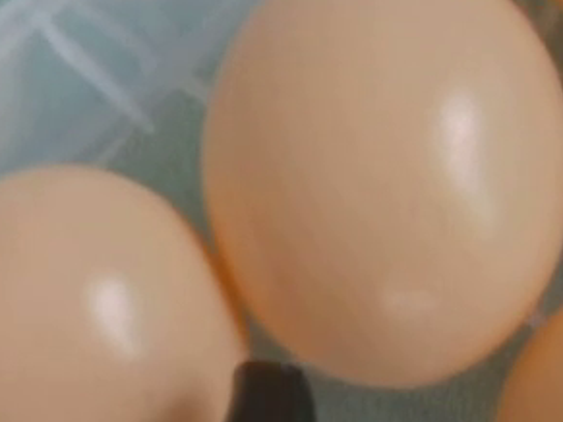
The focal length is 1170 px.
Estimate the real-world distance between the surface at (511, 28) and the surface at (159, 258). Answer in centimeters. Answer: Approx. 4.9 centimeters.
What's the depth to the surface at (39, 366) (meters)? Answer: Approx. 0.134 meters.
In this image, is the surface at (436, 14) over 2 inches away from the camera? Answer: Yes.
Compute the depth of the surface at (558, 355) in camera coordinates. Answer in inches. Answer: Approx. 5.5 inches.
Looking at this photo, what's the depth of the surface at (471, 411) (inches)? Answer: Approx. 6.8 inches.
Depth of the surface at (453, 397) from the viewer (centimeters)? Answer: Approx. 17.2 centimeters.
